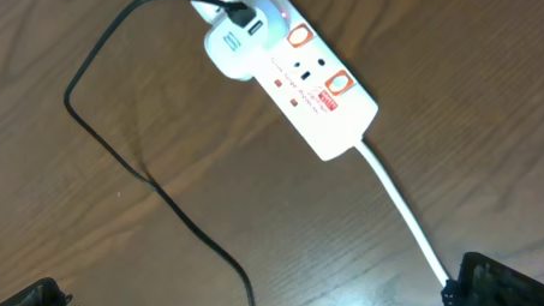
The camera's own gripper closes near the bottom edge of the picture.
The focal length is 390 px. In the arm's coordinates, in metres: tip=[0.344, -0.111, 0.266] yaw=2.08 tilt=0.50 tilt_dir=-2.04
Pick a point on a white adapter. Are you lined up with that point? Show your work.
White adapter: pixel (269, 49)
Spot straight below the gripper: (335, 190)
Gap right in the picture ≈ -0.049 m
Gap up in the picture ≈ 0.119 m
Picture right, in the arm's axes = (cos(yaw), sin(yaw)) = (cos(2.08), sin(2.08)) = (-0.487, 0.873)
Picture up, in the arm's axes = (-sin(yaw), cos(yaw)) = (-0.873, -0.487)
Move = gap right × picture right + gap up × picture up = -0.049 × (-0.487, 0.873) + 0.119 × (-0.873, -0.487) = (-0.080, -0.101) m
Target = tip + move = (0.344, -0.111) + (-0.080, -0.101) = (0.264, -0.212) m
Distance to move = √((-0.080)² + (-0.101)²) = 0.129 m
Lined up (within 0.02 m)? 0.129 ≥ 0.02, so no
